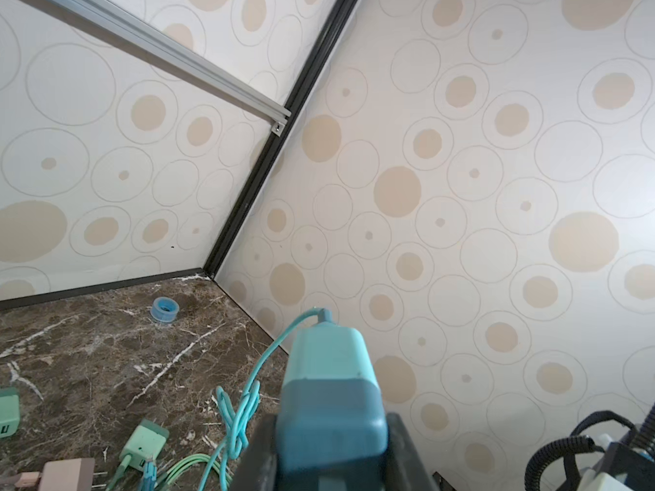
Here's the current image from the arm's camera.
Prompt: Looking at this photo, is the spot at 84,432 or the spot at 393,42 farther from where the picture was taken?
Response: spot at 393,42

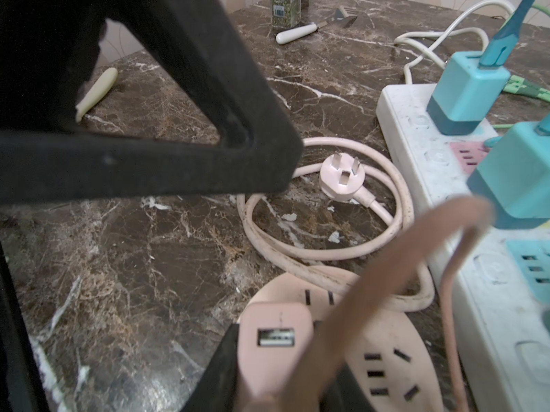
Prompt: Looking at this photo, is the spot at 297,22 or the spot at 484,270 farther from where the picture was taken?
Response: spot at 297,22

